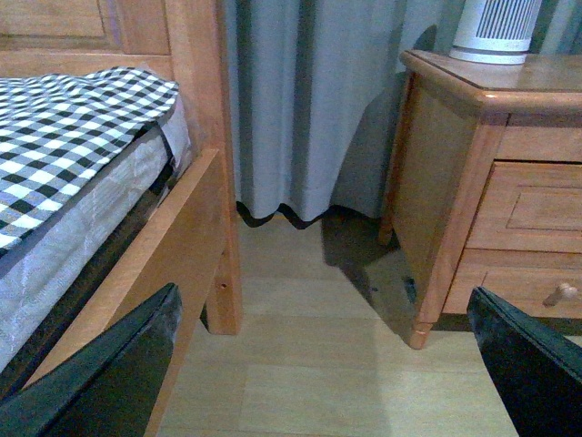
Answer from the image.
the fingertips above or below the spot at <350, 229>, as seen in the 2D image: below
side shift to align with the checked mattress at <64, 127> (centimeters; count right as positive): -19
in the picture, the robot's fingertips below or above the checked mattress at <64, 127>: below
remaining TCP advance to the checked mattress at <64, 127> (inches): 8
